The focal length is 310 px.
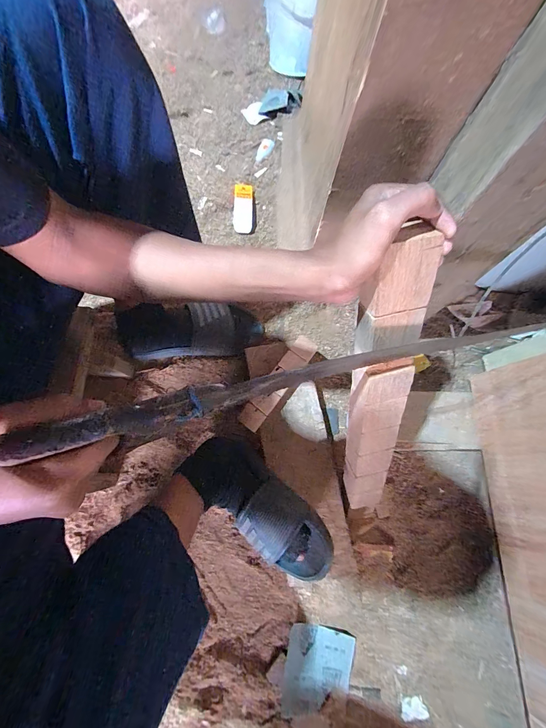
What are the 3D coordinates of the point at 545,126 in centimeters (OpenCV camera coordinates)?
(21.4, -18.7, 24.1)

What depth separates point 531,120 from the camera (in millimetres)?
253

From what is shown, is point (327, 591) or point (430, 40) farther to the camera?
point (327, 591)

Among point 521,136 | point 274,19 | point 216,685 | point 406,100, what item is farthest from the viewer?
point 274,19

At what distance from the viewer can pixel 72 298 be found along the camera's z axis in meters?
0.383

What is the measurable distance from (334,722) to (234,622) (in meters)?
0.206

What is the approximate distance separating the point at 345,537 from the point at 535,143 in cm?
53.7

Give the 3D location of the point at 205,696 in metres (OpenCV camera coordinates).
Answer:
(-0.106, 0.519, 0.479)

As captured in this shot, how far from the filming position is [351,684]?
0.494 metres

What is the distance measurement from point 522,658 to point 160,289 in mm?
697

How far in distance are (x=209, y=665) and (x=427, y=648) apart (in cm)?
35.4

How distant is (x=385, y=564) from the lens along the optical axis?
0.537 m

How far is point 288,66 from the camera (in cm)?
83.5

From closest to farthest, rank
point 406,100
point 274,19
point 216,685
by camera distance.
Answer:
point 406,100, point 216,685, point 274,19

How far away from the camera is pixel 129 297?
11.62 inches

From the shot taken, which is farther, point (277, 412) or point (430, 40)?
point (277, 412)

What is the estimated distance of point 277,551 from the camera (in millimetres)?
432

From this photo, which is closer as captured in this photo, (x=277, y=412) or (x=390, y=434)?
(x=390, y=434)

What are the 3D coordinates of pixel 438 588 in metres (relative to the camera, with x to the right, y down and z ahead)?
(0.281, 0.381, 0.521)

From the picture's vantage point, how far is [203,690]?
1.581 feet

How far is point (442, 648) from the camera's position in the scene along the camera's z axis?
49.7cm

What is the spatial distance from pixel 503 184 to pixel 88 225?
0.385m

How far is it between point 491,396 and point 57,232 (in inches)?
25.20
